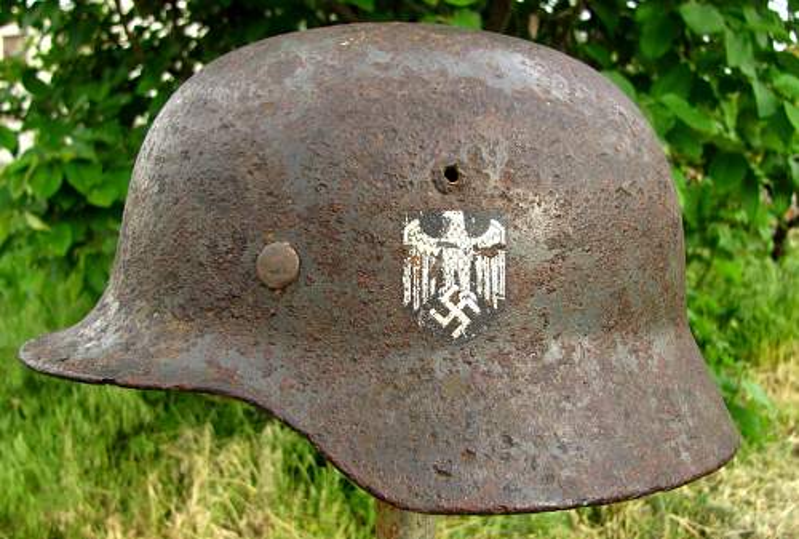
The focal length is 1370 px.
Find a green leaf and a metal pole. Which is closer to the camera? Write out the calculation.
Green leaf: at (689, 114), depth ~ 82.9 cm
Metal pole: at (403, 523), depth ~ 71.9 cm
Comparison: 71.9 < 82.9
Closer to the camera: metal pole
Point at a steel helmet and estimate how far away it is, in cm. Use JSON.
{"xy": [414, 269], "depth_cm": 57.3}
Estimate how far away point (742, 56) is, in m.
0.83
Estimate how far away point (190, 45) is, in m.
1.04
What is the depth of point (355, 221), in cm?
57.3
